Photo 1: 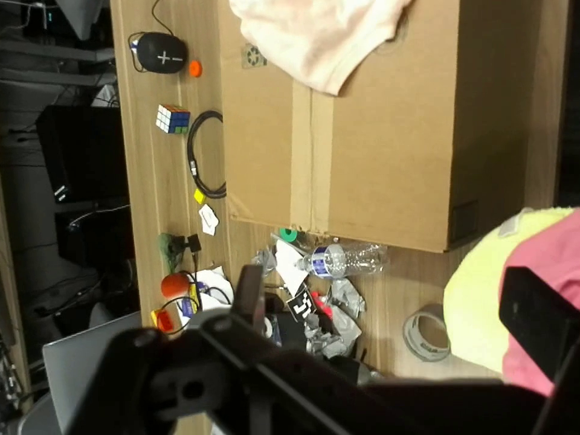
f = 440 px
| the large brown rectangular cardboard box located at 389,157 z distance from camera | 19 in |
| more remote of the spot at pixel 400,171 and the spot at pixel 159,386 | the spot at pixel 400,171 |
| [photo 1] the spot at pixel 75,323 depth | 106 in |
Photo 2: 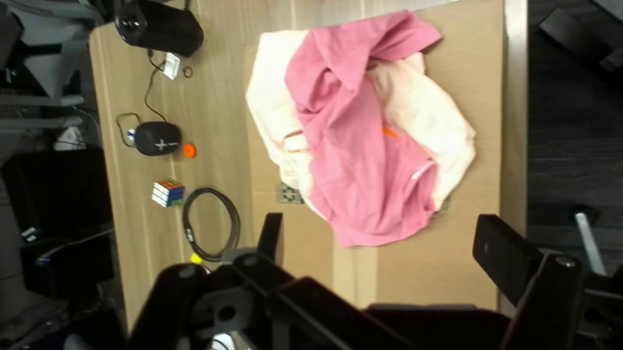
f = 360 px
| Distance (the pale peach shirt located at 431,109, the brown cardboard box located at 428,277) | 8 in |
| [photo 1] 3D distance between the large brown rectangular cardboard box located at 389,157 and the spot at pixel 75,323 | 107 in |
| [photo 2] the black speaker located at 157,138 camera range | 37 in |
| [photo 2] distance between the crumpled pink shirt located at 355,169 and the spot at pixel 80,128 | 110 in |
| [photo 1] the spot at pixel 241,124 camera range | 25 in |
